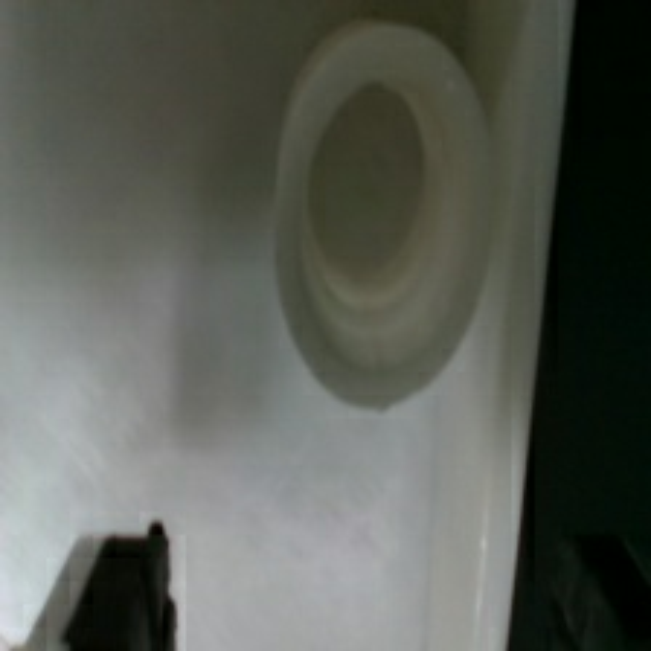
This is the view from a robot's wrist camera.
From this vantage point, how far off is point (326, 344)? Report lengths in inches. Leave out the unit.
2.7
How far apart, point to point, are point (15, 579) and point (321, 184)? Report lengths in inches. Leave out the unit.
3.3
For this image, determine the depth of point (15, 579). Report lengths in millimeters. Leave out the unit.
102
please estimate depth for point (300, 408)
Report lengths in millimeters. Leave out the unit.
101
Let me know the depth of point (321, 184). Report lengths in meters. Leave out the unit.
0.087
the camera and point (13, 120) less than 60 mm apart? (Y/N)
N
